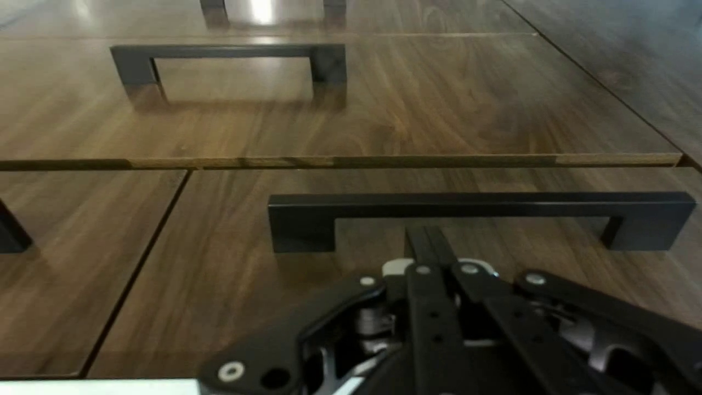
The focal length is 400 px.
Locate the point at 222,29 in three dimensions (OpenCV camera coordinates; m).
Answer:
(-0.173, -0.226, 0.533)

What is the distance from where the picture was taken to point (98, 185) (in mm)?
271

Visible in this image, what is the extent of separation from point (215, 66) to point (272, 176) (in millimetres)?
218

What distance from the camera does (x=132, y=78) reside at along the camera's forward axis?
0.392 m

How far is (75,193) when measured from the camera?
0.265 metres

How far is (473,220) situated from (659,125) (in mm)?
212

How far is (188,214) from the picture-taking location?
248 mm

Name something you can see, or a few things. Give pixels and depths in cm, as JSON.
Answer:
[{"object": "long black bar handle", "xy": [477, 204], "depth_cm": 20.6}, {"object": "drawer", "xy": [219, 308], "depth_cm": 19.6}]

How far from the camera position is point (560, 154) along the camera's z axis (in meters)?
0.295

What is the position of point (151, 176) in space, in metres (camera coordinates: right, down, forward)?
(-0.140, -0.016, 0.280)

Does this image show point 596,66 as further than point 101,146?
Yes

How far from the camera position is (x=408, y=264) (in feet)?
0.447

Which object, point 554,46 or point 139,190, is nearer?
point 139,190

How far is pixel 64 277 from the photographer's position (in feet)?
0.691

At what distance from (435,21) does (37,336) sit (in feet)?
1.834

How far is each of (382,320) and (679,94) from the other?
1.366ft

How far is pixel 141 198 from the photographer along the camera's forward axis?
26.0 cm

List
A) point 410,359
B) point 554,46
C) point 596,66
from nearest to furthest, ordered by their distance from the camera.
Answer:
point 410,359, point 596,66, point 554,46
